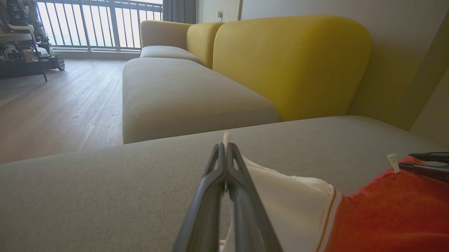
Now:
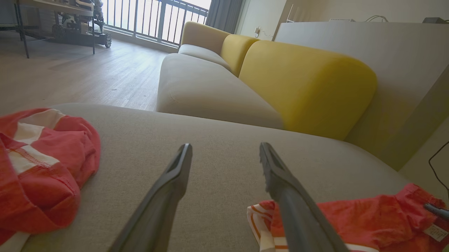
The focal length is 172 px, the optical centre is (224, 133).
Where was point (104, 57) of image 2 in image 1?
[59, 82]
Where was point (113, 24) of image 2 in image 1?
[62, 43]
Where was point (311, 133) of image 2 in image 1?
[310, 114]
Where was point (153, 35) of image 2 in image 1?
[110, 44]
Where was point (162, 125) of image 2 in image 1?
[114, 176]
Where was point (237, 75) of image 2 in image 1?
[210, 67]
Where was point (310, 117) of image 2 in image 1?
[306, 96]
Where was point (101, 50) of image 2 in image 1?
[54, 75]
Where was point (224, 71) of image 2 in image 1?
[195, 66]
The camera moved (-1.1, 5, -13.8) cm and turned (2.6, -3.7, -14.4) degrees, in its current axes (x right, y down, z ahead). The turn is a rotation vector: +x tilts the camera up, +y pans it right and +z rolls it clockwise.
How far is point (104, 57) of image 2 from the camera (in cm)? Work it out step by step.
Match in image 1: (59, 82)
Lens distortion: too large to triangulate
Estimated depth ≈ 198.5 cm
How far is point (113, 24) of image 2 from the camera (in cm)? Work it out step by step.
Match in image 1: (62, 43)
Lens distortion: too large to triangulate
Estimated depth ≈ 318.5 cm
